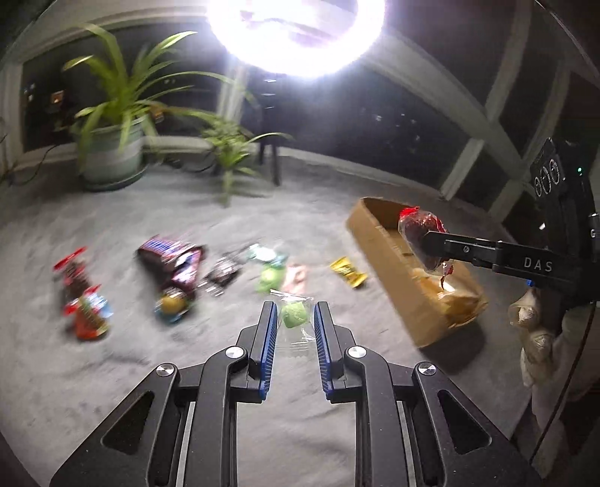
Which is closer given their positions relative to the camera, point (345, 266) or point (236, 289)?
point (236, 289)

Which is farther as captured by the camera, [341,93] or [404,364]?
[341,93]

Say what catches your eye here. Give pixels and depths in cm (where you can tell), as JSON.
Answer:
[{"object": "potted plant", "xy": [112, 149], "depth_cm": 24.9}, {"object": "bright ring light", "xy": [296, 33]}, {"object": "yellow packet", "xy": [348, 272], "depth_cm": 31.9}, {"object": "round green sweet", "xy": [294, 315], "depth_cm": 12.6}]

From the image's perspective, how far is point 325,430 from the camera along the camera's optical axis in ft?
0.535

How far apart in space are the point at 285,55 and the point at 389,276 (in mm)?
369

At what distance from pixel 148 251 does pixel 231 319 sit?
0.120 metres

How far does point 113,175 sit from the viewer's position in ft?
0.927

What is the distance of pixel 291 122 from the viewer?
51.6 cm

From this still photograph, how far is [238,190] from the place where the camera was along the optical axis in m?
0.390

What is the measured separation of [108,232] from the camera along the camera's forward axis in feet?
0.777

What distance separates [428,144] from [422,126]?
8.8 cm

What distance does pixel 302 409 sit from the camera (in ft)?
0.574

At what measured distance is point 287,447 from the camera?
0.144 m

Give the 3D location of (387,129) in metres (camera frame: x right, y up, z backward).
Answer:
(0.273, 0.356, -0.586)

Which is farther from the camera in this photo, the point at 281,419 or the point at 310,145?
the point at 310,145

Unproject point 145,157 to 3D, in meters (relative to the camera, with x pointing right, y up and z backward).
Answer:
(-0.303, 0.185, -0.367)

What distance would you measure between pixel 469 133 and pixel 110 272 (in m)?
1.071

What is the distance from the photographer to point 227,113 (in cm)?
41.6
